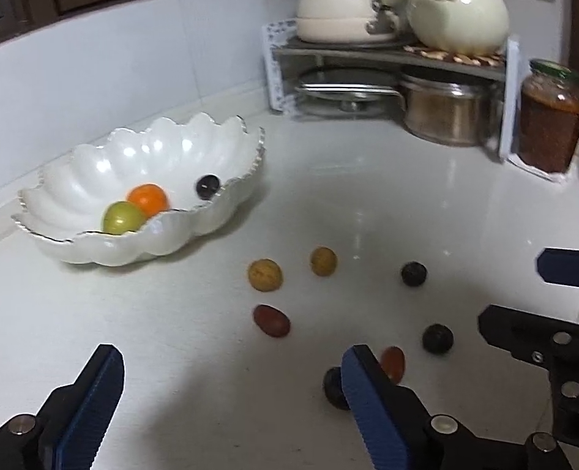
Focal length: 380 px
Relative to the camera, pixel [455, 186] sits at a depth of 0.415 m.
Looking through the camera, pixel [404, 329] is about 0.257 m away.
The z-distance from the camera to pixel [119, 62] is 0.466 m.
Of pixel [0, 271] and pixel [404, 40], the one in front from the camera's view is pixel [0, 271].
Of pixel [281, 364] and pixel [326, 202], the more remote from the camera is pixel [326, 202].
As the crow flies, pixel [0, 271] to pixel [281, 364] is 0.351 m.
